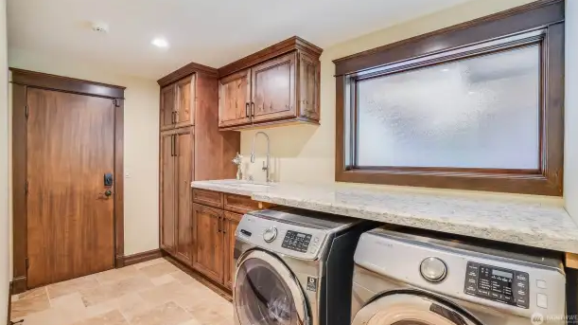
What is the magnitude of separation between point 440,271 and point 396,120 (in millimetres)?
1408

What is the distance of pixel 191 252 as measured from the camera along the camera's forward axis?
296 cm

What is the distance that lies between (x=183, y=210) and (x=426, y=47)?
2.77 m

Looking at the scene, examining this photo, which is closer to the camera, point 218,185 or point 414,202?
point 414,202

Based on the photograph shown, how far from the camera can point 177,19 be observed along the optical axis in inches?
80.4

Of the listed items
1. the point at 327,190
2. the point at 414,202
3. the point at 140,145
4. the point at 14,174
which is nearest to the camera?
the point at 414,202

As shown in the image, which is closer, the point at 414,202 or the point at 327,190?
the point at 414,202

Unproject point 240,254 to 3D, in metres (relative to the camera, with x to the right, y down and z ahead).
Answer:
(-0.29, 0.55, 1.67)

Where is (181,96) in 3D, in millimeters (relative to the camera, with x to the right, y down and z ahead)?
(-1222, -750, 3194)

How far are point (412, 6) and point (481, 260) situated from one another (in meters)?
1.61

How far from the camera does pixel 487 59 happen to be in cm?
174

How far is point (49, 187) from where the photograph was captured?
2801mm

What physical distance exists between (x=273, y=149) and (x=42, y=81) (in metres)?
2.32

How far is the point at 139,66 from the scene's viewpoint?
3.05 meters

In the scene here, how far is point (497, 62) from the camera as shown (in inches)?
67.2

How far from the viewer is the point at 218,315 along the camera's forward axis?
89.2 inches

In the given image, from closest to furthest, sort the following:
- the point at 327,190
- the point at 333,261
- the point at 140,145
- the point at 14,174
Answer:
the point at 333,261, the point at 327,190, the point at 14,174, the point at 140,145

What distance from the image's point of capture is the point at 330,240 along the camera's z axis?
1.35 meters

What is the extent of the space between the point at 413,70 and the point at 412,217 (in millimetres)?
1300

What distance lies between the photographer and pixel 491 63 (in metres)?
1.73

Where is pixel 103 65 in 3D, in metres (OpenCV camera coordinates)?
(-2.01, -1.05, 3.07)

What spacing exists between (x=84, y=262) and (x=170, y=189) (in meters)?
1.13

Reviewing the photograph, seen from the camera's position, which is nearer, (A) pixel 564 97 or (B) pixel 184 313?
(A) pixel 564 97
